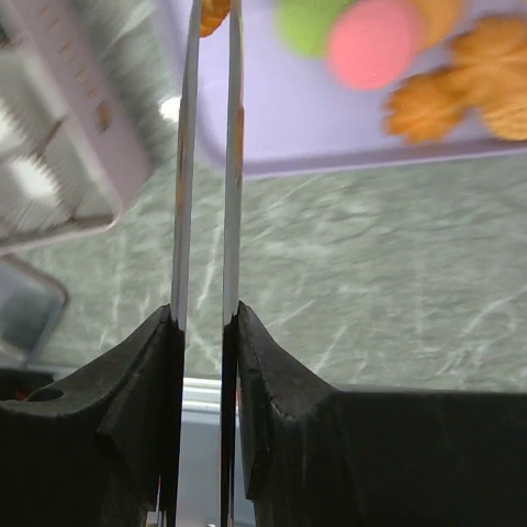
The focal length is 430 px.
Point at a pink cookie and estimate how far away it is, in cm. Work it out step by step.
Pixel: (376, 41)
Opposite edges: (327, 45), (422, 45)
Apparent size = 422 − 327 = 95 px
True size ≈ 4.6 cm
Depth = focal length × true size / apparent size = 430 × 4.6 / 95 = 20.8 cm
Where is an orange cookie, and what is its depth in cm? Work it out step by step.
Pixel: (426, 110)
Opposite edges: (403, 82), (439, 139)
Apparent size = √((439 − 403)² + (139 − 82)²) = 67 px
True size ≈ 3.8 cm
Depth = focal length × true size / apparent size = 430 × 3.8 / 67 = 24.4 cm
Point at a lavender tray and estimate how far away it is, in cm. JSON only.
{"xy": [306, 123], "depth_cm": 26.5}
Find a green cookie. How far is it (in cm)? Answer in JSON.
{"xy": [304, 21], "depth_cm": 22.1}
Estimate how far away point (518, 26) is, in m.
0.20
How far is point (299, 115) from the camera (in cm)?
26.3
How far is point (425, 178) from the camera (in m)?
0.27
